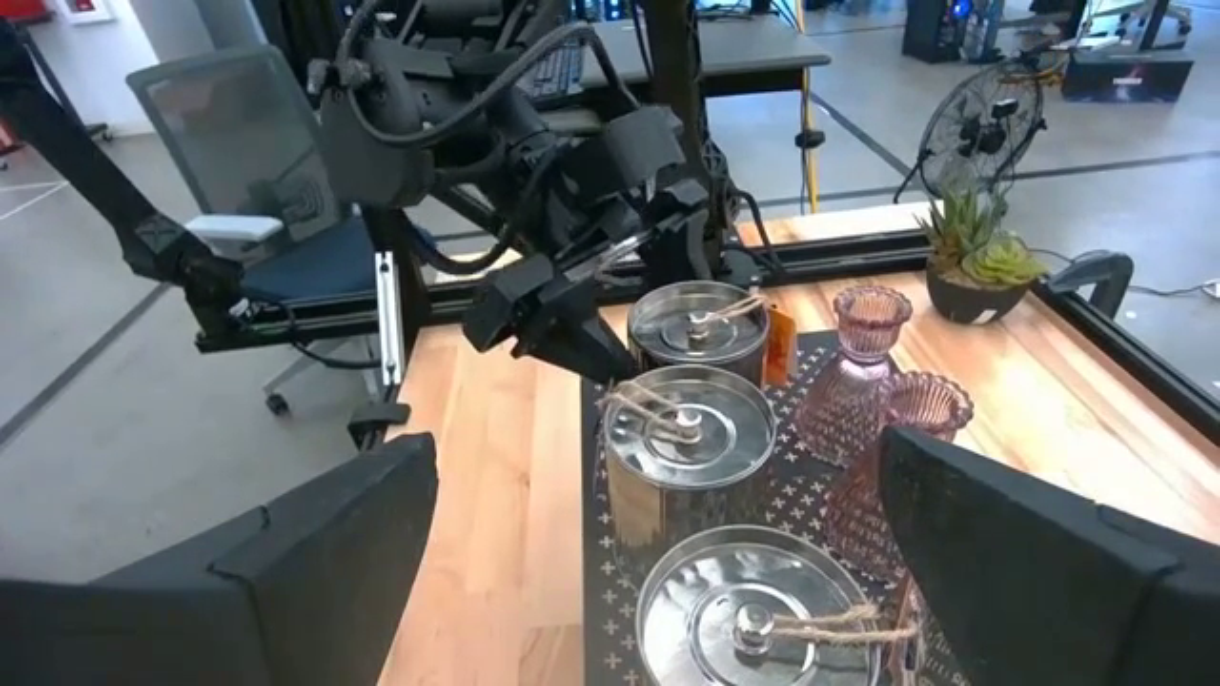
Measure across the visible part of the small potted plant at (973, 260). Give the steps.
True size: about 12.4 cm
Endpoints: (944, 211), (1005, 312)
Size in the image = sqrt((1005 - 944)^2 + (312 - 211)^2) = 118 px
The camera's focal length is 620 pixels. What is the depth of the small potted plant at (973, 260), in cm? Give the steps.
Distance = focal length * true size / size in the image = 620 * 12.4 / 118 = 65.2 cm
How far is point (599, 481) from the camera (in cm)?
36.4
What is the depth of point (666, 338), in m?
0.325
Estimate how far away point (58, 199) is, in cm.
403.8
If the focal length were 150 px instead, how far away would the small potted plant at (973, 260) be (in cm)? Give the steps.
Distance = focal length * true size / size in the image = 150 * 12.4 / 118 = 15.8 cm
